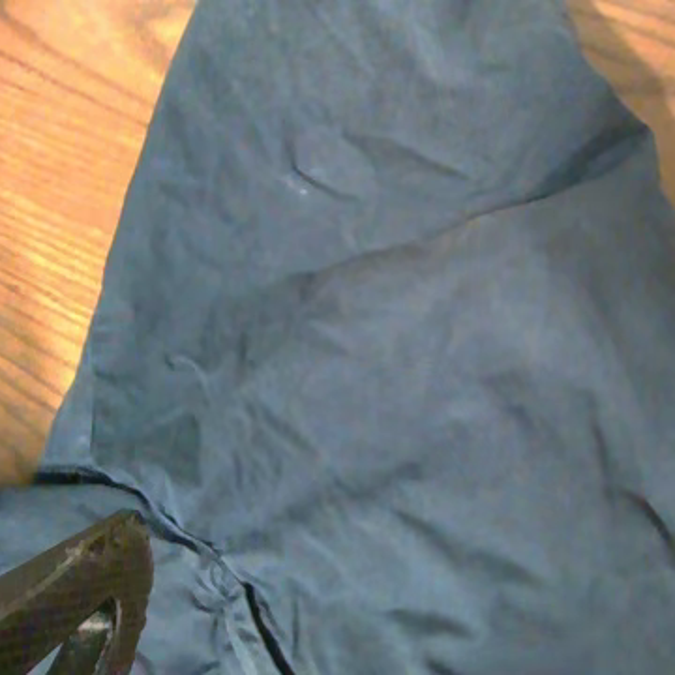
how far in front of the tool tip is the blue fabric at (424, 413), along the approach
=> 16.0 cm
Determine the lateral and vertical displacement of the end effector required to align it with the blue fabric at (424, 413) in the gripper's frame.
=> 0.3 cm left / 7.3 cm down
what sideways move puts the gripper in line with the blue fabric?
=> 0.3 cm left
